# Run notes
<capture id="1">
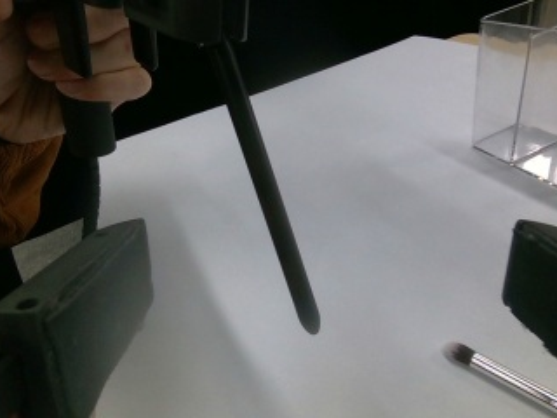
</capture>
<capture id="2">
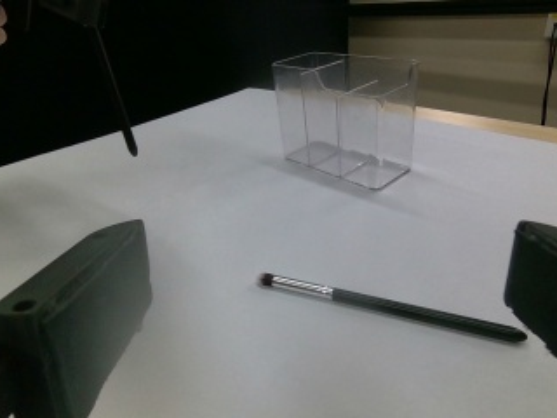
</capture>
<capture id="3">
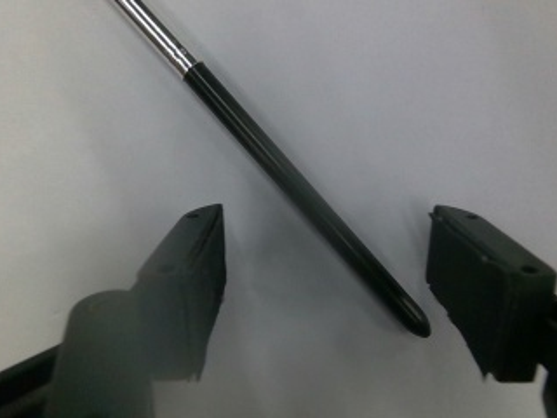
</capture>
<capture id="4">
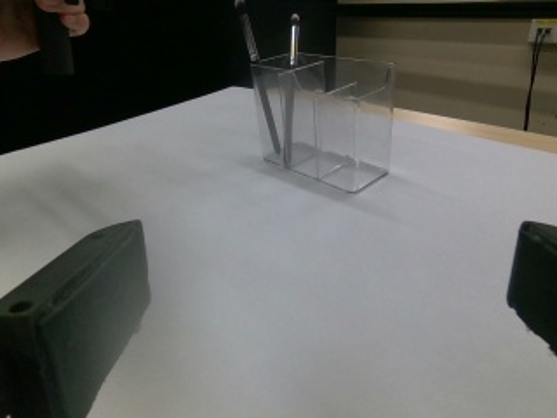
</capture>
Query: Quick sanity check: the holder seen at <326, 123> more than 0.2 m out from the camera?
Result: Yep.
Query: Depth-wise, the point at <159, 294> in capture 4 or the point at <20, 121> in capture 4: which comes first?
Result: The point at <159, 294> in capture 4.
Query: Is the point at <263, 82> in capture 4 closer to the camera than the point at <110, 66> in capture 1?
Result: Nope.
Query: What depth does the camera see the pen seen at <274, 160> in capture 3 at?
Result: 0.107 m.
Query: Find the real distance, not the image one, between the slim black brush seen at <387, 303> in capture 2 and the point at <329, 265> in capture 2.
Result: 0.052 m.
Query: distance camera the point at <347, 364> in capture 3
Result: 0.116 m.
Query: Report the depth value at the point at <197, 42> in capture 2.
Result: 0.968 m.
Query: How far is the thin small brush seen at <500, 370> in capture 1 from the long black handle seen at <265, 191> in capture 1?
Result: 0.137 m.
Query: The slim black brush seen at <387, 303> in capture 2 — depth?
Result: 0.212 m.
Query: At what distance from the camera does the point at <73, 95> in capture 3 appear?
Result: 0.115 m.
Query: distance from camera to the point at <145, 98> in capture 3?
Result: 0.114 m.
